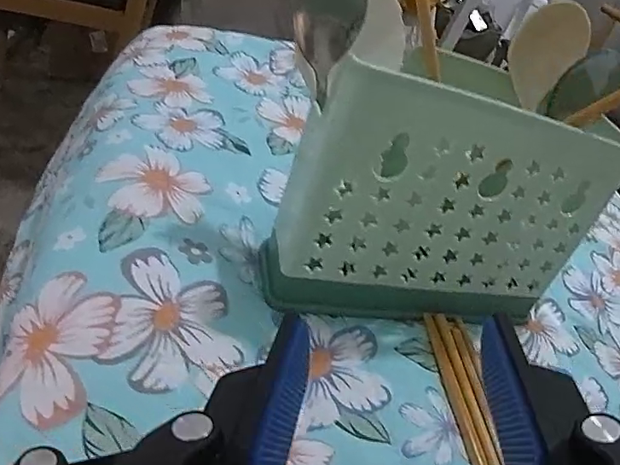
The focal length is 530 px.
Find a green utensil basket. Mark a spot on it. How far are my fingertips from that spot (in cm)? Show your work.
Where the fingertips would meet: at (387, 341), depth ≈ 13.1 cm
Green utensil basket: at (423, 197), depth ≈ 25.7 cm
Ahead = object depth - fingertip depth = 25.7 - 13.1 = 12.6 cm
Right of the fingertips ≈ 1.7 cm
Down from the fingertips ≈ -3.8 cm
Distance = √(ahead² + right² + down²) = √(12.6² + 1.7² + (-3.8)²) = 13.3 cm
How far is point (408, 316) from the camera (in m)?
0.300
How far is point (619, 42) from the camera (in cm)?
199.7
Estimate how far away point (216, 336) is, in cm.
22.9
